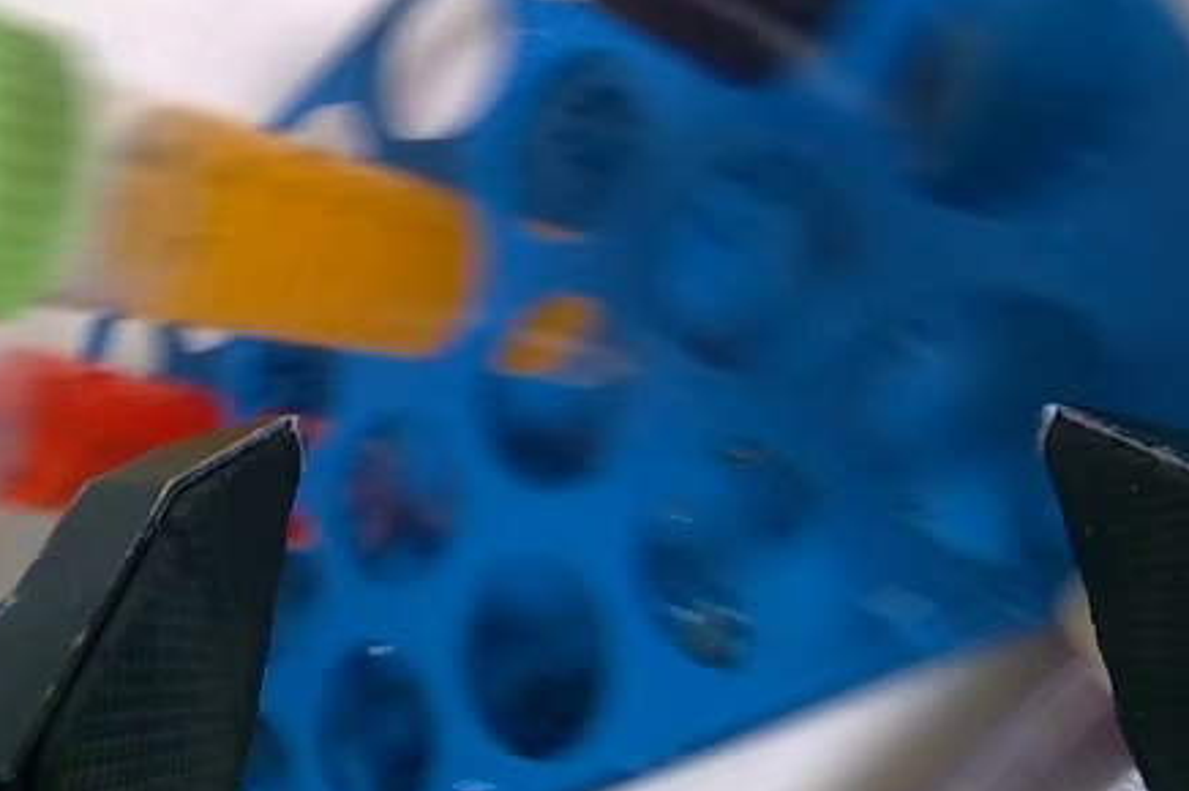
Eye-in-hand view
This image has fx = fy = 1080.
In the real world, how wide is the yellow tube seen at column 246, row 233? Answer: 24 mm.
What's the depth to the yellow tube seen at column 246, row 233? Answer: 131 mm.
